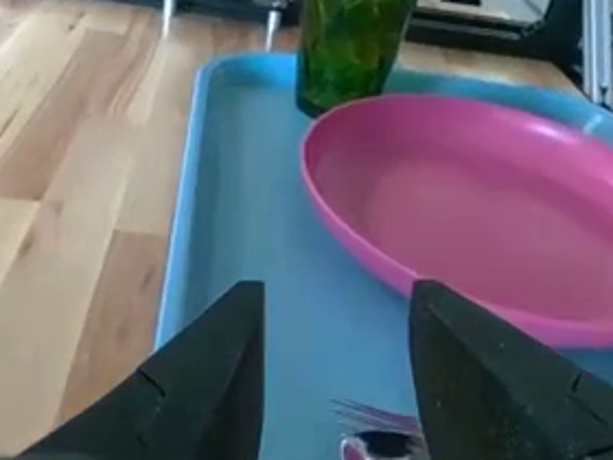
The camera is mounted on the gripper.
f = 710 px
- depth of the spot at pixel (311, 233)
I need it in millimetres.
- 418 mm, roughly.
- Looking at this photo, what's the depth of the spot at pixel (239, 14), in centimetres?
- Roughly 71.8 cm from the viewpoint.
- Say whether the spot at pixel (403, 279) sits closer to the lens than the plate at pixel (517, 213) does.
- Yes
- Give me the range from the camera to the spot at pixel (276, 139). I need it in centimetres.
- Estimated at 50.8 cm.
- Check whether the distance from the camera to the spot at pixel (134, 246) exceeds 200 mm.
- Yes
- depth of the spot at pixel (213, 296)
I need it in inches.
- 13.9 in or so.
